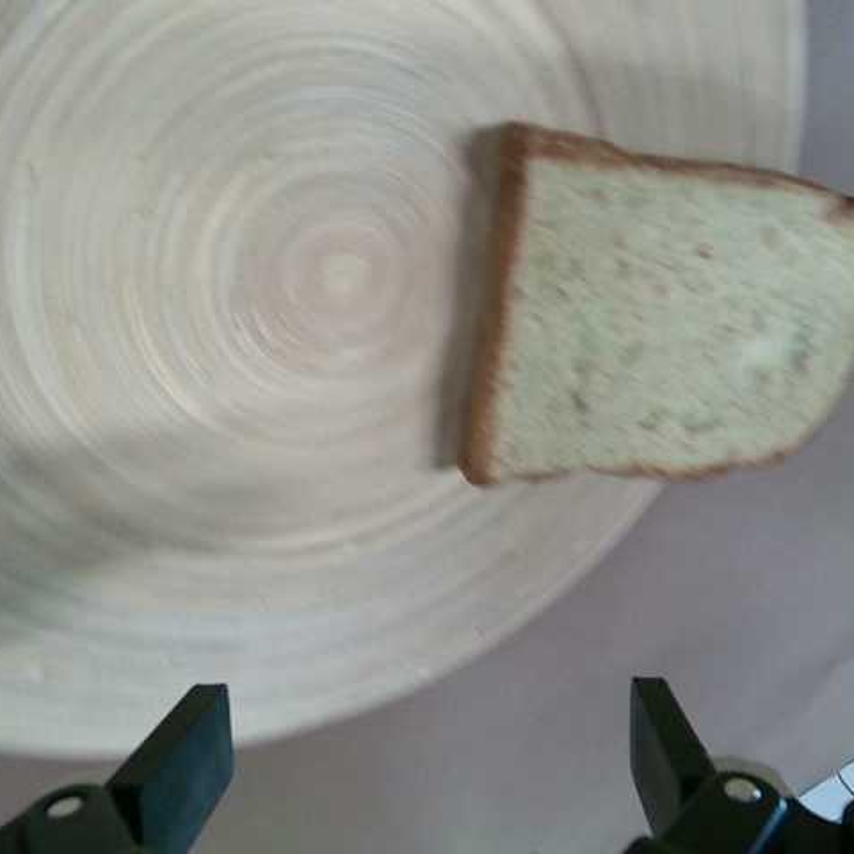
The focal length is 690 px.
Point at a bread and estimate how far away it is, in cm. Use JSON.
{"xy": [669, 330], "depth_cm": 23.0}
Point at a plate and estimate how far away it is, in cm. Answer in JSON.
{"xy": [169, 356], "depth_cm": 19.3}
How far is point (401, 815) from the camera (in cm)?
39.6
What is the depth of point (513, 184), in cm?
20.0
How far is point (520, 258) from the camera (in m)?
0.21
